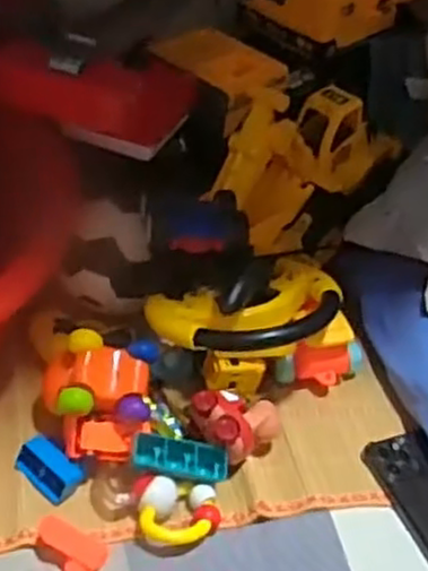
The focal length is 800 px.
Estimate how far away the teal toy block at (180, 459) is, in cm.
72.0
